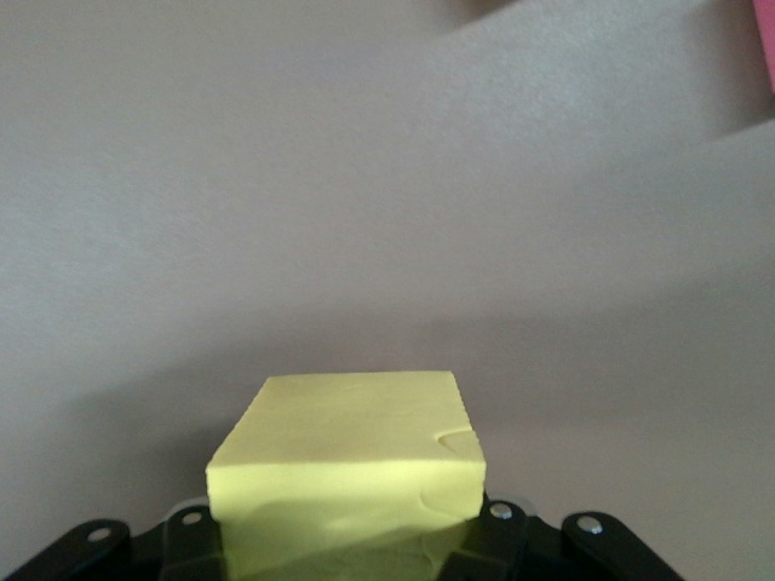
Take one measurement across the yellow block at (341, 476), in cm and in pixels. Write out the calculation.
Physical span ≈ 6.3 cm
Opposite edges: (207, 476), (483, 476)
Span in pixels = 483 - 207 = 276 px
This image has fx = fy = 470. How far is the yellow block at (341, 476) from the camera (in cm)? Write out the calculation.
Distance = focal length · physical span / span in pixels = 470 · 6.3 / 276 = 10.7 cm
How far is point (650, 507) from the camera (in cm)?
26.4
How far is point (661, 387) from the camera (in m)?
0.252
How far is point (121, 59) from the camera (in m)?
0.228
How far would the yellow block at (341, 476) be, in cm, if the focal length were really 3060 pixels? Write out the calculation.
Distance = focal length · physical span / span in pixels = 3060 · 6.3 / 276 = 69.8 cm
